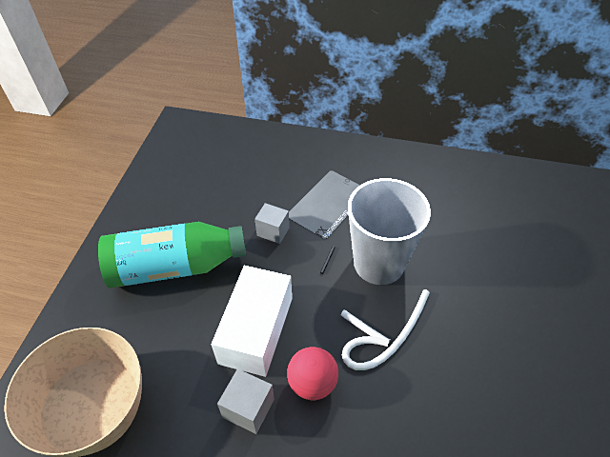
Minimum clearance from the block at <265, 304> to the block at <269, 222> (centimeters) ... 6.0
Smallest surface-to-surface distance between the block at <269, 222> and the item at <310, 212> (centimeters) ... 1.0
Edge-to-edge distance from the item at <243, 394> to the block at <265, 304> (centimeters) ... 1.2
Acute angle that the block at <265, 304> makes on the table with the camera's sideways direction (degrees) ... 75
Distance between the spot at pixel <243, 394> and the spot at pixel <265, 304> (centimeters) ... 8.0
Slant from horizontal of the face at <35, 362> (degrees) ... 79
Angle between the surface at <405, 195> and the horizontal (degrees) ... 82
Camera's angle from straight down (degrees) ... 38
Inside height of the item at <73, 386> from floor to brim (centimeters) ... 4.0
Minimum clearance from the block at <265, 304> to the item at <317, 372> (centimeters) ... 2.0
